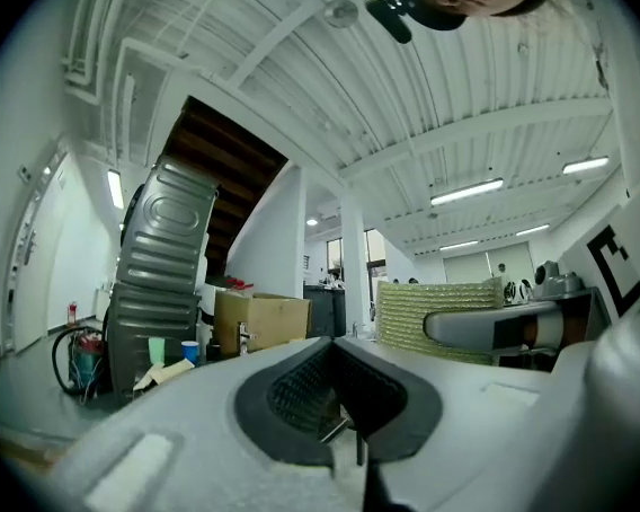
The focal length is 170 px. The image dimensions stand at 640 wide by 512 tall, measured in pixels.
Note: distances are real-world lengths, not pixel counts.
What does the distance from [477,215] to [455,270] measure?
7.026ft

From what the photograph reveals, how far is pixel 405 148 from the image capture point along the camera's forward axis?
5.419ft

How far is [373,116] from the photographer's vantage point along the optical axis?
1.43m

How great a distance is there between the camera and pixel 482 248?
159.29 inches

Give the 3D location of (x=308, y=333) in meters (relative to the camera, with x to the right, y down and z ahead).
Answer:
(-0.095, 0.603, 1.259)

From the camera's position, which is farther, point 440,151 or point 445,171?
point 445,171

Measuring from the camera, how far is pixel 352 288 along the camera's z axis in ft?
6.81

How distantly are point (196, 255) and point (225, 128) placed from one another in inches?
53.20

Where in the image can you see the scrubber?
(440, 316)

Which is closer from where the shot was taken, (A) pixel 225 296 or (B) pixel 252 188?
(A) pixel 225 296

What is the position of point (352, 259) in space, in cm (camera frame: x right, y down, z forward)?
(41.5, 5.1, 216.8)

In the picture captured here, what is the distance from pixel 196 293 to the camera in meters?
0.96

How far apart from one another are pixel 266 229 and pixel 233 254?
87.4cm

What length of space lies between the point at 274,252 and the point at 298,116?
1.47 meters

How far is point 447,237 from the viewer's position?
13.561 ft

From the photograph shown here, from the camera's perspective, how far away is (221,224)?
2112 millimetres

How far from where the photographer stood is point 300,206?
1.77m

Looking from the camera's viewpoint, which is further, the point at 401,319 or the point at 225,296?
the point at 225,296
